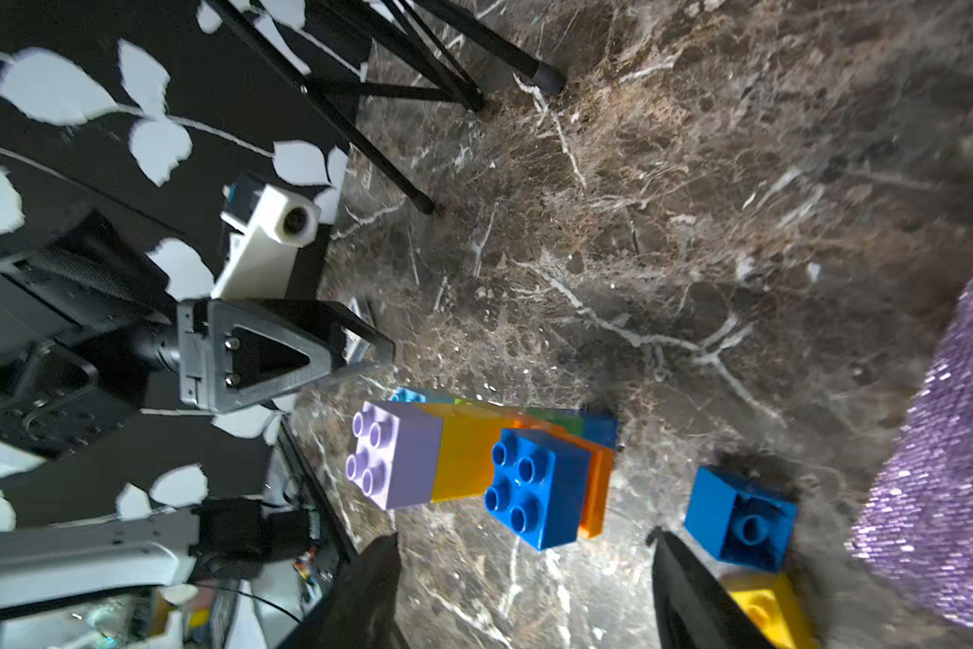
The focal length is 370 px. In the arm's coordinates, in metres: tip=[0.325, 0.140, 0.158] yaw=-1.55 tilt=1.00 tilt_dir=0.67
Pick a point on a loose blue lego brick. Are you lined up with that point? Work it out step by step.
Loose blue lego brick: pixel (740, 523)
Going straight down, the gripper lands at: (698, 505)
Offset right in the picture ≈ 0.019 m
Offset up in the picture ≈ -0.005 m
Picture right, in the arm's axes = (cos(yaw), sin(yaw)) = (cos(-1.55), sin(-1.55)) = (0.021, -1.000)
Picture up, in the arm's axes = (-sin(yaw), cos(yaw)) = (1.000, 0.021)
Move = offset right × picture right + offset up × picture up = 0.019 × (0.021, -1.000) + (-0.005) × (1.000, 0.021) = (-0.005, -0.019) m
New position = tip + move = (0.325, 0.140) + (-0.005, -0.019) = (0.320, 0.121) m
Distance to move = √((-0.005)² + (-0.019)²) = 0.01965 m
Lined up (within 0.02 m)? 0.01965 < 0.02, so yes
